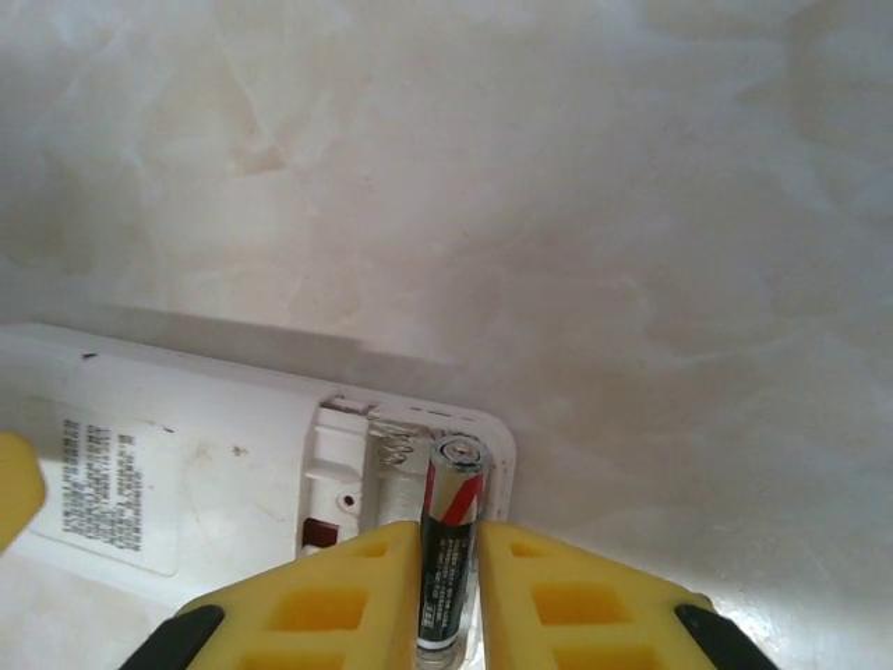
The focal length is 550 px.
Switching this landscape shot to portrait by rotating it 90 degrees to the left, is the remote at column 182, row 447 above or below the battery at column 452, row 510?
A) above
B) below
B
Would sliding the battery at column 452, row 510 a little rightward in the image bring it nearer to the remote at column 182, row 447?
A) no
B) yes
A
